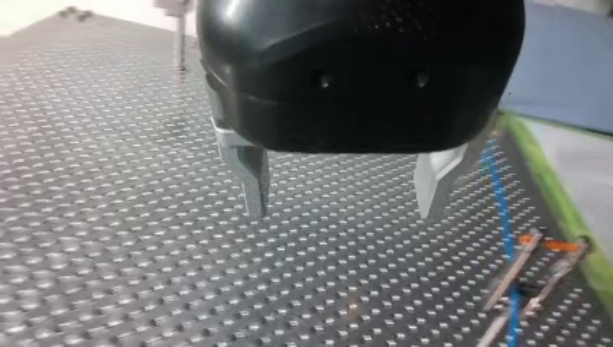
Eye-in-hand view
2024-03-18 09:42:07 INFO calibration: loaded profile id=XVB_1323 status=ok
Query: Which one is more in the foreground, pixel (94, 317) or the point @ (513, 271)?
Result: The point @ (513, 271)
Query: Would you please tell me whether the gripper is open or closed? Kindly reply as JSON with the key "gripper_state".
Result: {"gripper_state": "open"}
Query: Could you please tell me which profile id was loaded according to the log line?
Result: The loaded profile id was XVB_1323.
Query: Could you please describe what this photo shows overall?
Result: A black gripper with two pale metallic fingers hangs over a dark grey surface covered in a regular pattern of small light marks. On the right there are a blue line, a green strip along the edge, and some thin metallic-looking pieces with a bit of orange near them. A pale blue area is visible at the upper right.
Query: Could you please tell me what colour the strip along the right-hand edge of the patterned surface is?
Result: The strip along that edge is green.
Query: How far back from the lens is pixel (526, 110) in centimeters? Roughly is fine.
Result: 86 centimeters
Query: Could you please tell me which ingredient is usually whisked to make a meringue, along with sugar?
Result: Egg whites
